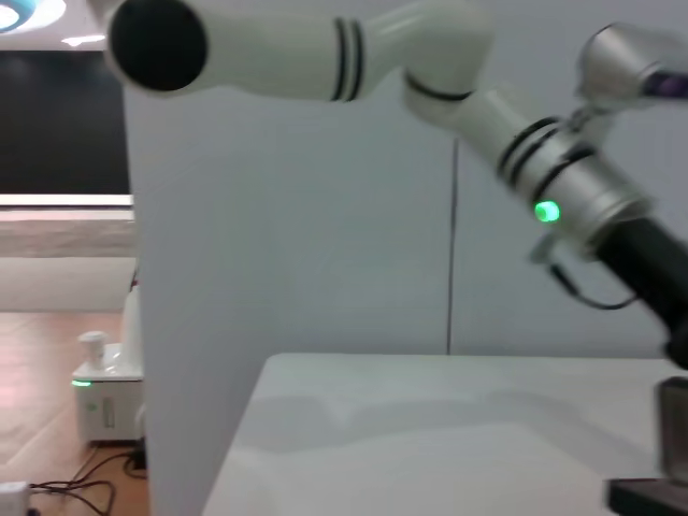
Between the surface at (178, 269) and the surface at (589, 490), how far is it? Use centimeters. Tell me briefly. 51.7 cm or so.
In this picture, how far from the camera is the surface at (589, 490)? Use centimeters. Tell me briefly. Depth: 51.0 cm.
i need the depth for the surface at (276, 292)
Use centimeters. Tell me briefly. Approximately 81.3 cm.
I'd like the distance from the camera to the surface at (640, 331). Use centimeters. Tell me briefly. Maybe 83.5 cm.
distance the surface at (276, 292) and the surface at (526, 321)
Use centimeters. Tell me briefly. Looks like 31.7 cm.
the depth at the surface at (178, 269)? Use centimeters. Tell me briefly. Estimated at 79.8 cm.
